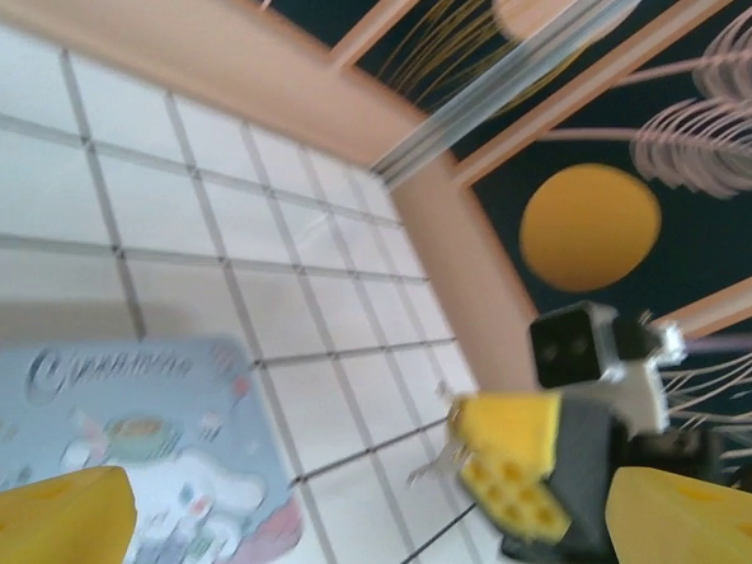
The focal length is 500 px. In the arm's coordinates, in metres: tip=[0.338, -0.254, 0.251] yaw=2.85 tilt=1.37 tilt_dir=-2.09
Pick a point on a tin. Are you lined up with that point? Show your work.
Tin: at (125, 445)
Where the gripper would land if lowered straight down: below the image
Error right in the image: about 0.009 m
Error up in the image: about 0.078 m
Image right, in the arm's axes = (cos(yaw), sin(yaw)) = (cos(2.85), sin(2.85)) = (-0.958, 0.287)
Image up, in the arm's axes = (-sin(yaw), cos(yaw)) = (-0.287, -0.958)
Move = error right * image right + error up * image up = 0.009 * (-0.958, 0.287) + 0.078 * (-0.287, -0.958) = (-0.031, -0.072) m
Goal = tip + move = (0.338, -0.254) + (-0.031, -0.072) = (0.307, -0.326) m
Length of the move = sqrt((-0.031)^2 + (-0.072)^2) = 0.078 m
Lined up (within 0.02 m)? 0.078 >= 0.02, so no
